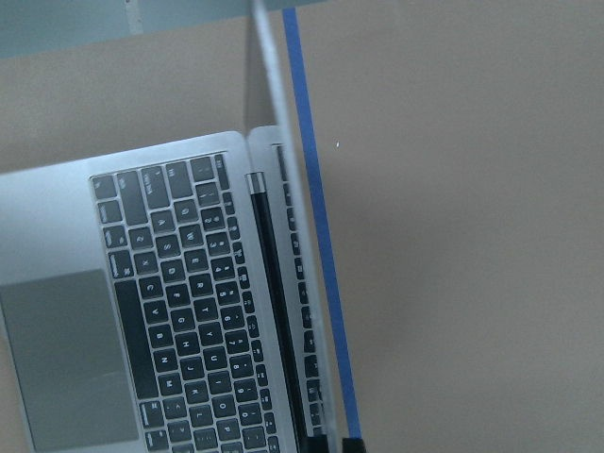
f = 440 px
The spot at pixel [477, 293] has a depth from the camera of 364 mm.
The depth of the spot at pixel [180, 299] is 332 mm.
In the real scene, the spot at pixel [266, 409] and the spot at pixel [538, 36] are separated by 361 mm, point to point.
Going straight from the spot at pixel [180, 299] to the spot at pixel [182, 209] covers 69 mm.
